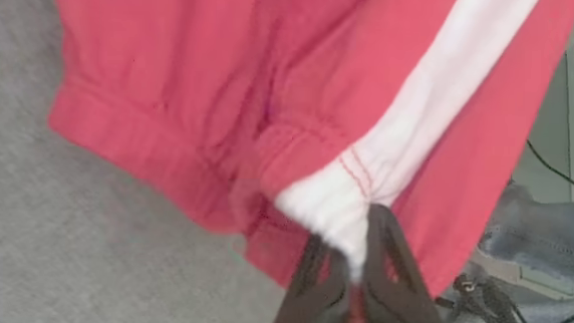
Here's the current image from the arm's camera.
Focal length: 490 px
Find the distance between the spot at pixel (122, 214) and the spot at pixel (13, 96). Answer in centimetres. -> 5.2 cm
distance from camera to the spot at pixel (13, 96) (centimetres)? -> 15.4 cm
Camera distance of the spot at pixel (189, 8) (centimetres)? -> 16.6 cm
How far would I have to move to get from the spot at pixel (216, 99) to the spot at pixel (100, 235) in a straight line (centimetres)? -> 6.2 cm
Is the separation between the spot at pixel (226, 321) and the camera under 10 cm? Return a boolean. -> false
